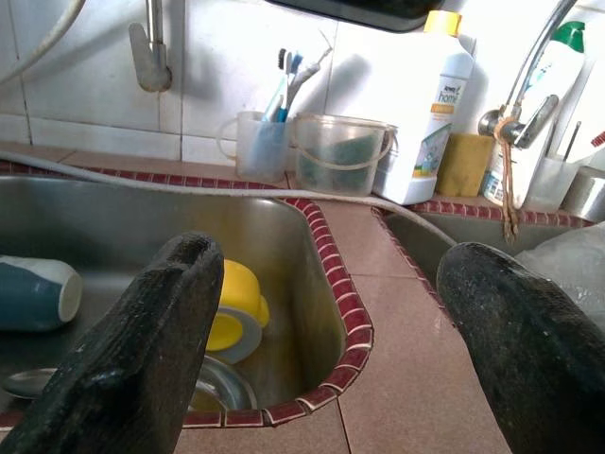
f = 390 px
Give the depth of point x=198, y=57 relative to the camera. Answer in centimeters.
Its depth is about 48.0 cm.
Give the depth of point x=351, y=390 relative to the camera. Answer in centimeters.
Its depth is about 20.7 cm.
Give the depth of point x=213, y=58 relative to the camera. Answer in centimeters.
Its depth is about 48.3 cm.
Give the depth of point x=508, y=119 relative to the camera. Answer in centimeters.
Its depth is about 52.2 cm.
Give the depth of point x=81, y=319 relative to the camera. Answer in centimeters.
Its depth is about 43.7 cm.
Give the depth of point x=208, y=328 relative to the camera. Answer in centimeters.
Its depth is about 9.3 cm.
